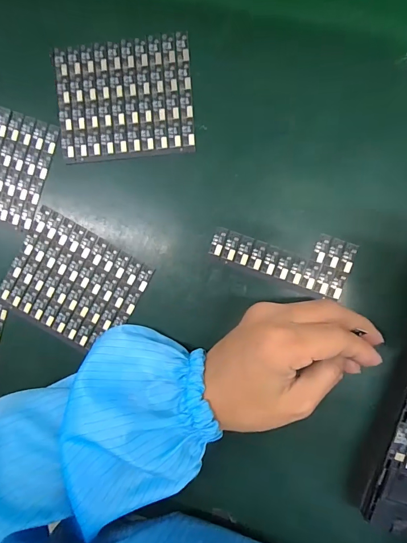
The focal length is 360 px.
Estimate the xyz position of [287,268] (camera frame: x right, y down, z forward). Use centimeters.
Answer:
(6.1, -0.1, 26.7)

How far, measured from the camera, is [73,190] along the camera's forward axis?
290mm

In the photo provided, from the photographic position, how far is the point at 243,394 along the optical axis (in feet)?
0.686

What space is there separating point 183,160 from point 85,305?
133 millimetres

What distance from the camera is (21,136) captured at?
0.292m

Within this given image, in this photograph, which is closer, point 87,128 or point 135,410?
point 135,410

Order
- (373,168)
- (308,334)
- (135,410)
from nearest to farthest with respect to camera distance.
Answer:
1. (308,334)
2. (135,410)
3. (373,168)

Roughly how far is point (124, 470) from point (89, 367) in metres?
0.072

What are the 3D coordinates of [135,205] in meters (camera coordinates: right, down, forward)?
(-0.052, -0.049, 0.283)

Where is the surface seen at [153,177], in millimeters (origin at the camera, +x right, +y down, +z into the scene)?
(-37, -69, 280)

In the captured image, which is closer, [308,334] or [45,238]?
[308,334]

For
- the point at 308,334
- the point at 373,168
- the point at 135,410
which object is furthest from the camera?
the point at 373,168

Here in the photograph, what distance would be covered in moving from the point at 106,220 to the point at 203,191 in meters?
0.078

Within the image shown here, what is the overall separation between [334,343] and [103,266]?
0.581ft

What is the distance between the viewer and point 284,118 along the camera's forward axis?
0.274 meters

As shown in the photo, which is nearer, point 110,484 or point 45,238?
point 110,484

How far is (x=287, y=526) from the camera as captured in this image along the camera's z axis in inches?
10.70

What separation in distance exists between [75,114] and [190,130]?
0.291 ft

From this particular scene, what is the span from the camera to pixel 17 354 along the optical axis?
0.291 metres

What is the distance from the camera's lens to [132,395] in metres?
0.227

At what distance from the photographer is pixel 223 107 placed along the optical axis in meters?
0.278

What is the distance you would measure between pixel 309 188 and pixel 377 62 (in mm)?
97

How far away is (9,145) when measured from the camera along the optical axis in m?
0.293
